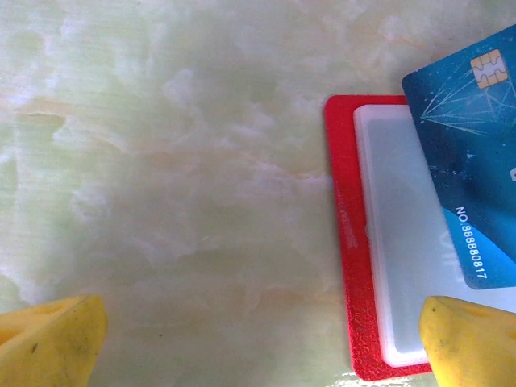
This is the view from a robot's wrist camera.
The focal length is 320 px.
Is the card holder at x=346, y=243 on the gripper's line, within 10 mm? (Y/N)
N
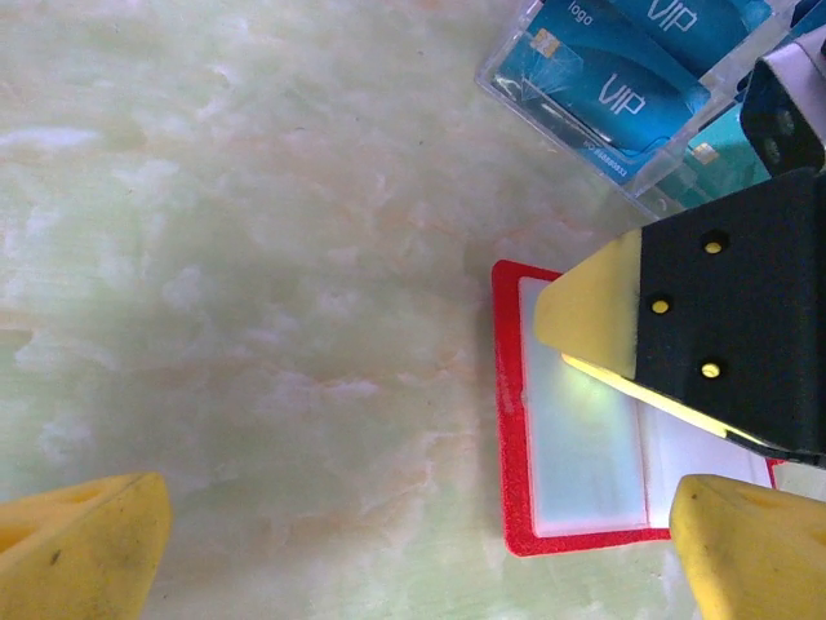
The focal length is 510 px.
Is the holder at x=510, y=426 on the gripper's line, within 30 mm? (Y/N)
N
